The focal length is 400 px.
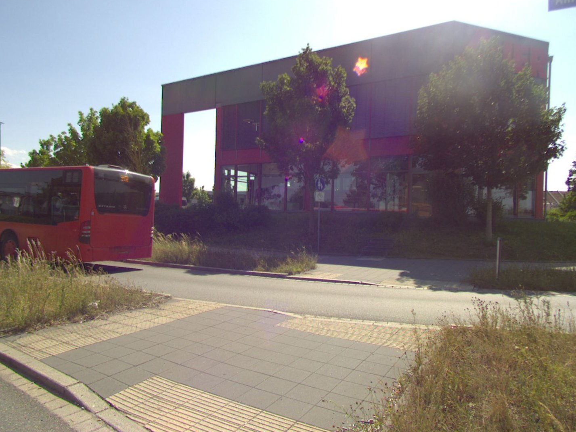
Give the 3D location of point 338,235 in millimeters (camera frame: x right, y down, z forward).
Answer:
(2450, 941, 19722)

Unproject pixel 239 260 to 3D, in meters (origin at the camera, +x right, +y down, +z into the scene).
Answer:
(-1.53, 1.33, 12.44)

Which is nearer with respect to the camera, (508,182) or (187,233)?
(508,182)

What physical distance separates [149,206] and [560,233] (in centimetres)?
1813

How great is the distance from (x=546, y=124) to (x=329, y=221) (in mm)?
11732

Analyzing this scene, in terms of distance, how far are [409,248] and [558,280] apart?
681 cm

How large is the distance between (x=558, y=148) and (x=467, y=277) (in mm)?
8026

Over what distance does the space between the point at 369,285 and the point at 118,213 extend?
660 cm

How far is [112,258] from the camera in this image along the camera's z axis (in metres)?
9.94

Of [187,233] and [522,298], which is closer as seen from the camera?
[522,298]

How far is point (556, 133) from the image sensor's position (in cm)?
1572

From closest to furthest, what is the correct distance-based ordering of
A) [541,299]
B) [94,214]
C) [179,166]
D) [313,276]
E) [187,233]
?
[541,299], [94,214], [313,276], [187,233], [179,166]

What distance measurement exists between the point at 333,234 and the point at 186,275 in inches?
395

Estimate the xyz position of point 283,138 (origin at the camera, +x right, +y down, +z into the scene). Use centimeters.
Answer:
(-25, -355, 1902)

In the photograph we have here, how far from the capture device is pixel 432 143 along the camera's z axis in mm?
16687

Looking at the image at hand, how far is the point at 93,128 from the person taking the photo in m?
24.8

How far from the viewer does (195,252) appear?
525 inches

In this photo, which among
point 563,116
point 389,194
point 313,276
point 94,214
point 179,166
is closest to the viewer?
point 94,214

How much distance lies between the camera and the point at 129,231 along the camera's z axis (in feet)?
34.2

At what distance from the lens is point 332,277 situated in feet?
36.2

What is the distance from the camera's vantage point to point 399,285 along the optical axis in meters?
10.2

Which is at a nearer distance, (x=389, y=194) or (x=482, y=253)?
(x=482, y=253)

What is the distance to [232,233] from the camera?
2210 centimetres
